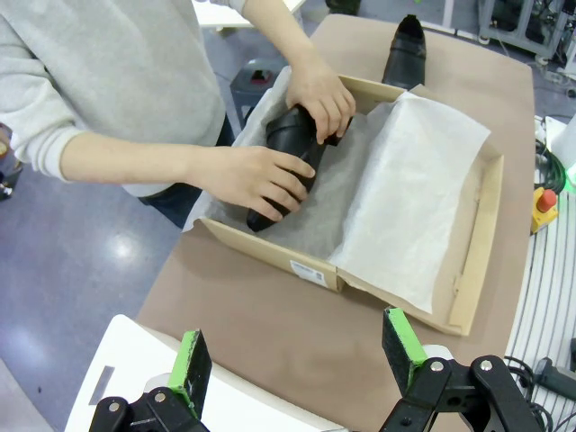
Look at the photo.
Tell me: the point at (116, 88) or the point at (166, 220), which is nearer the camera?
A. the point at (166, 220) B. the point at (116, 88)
B
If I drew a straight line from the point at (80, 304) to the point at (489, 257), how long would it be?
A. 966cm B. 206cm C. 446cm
B
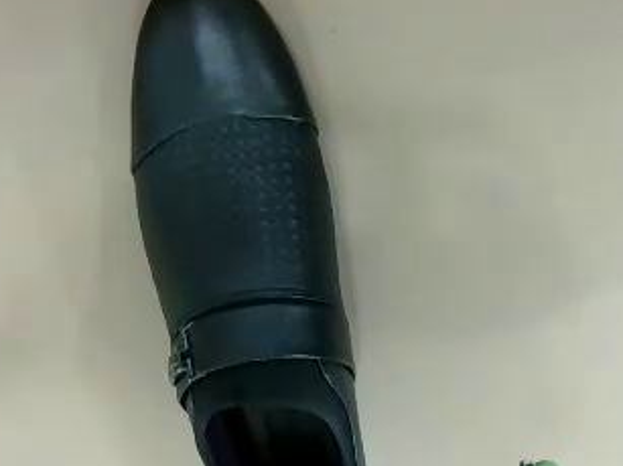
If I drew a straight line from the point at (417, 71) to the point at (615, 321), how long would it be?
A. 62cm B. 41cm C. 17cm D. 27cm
C
